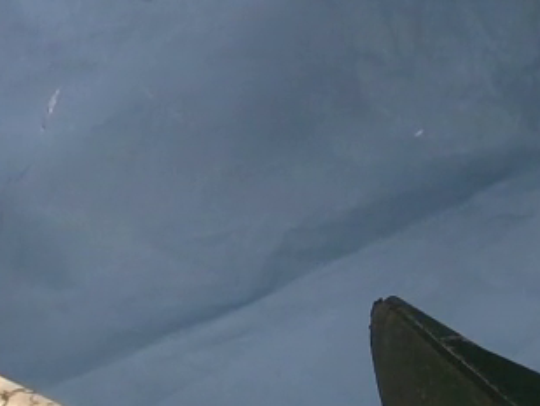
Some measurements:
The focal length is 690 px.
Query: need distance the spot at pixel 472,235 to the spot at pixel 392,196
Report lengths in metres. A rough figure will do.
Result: 0.04 metres
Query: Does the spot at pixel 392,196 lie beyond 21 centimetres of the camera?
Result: Yes
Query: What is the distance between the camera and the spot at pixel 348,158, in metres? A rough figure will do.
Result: 0.27 metres
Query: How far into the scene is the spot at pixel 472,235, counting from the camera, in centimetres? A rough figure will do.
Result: 28 centimetres
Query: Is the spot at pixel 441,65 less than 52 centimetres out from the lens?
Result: Yes
